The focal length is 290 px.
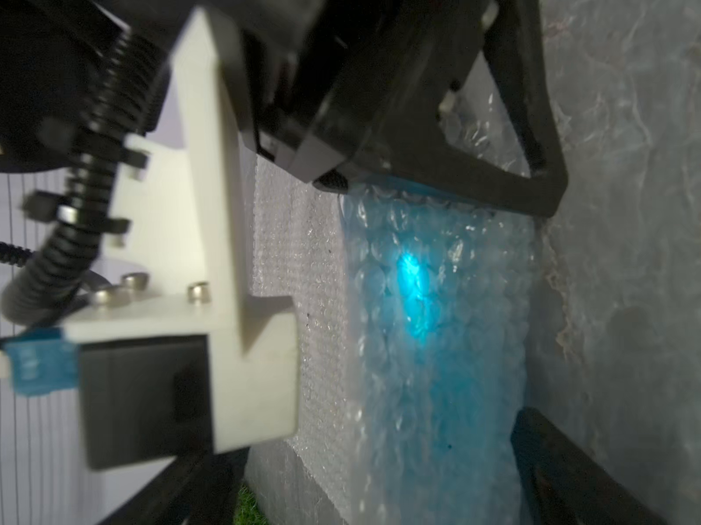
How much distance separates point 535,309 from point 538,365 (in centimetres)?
2.3

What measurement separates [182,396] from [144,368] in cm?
1.0

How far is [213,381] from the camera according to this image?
7.4cm

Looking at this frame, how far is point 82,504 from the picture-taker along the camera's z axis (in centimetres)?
48.9

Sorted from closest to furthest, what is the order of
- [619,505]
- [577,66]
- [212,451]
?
1. [619,505]
2. [212,451]
3. [577,66]

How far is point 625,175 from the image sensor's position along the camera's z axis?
9.7 cm

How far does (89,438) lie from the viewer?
71mm

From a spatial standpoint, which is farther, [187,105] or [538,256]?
[538,256]

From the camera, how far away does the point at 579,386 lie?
0.359 feet

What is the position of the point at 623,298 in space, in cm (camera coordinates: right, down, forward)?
(9.8, 1.2, 9.8)

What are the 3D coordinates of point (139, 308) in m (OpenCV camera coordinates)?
(-0.051, 0.010, 0.076)

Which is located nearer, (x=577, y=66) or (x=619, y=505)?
(x=619, y=505)

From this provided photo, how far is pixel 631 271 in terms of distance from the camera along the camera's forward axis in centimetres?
9.6

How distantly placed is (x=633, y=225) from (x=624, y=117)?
0.037 metres

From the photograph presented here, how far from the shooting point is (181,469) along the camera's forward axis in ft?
0.248

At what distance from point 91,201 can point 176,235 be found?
0.77 inches

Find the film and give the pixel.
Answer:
(433, 327)

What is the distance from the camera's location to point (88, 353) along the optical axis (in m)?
0.069
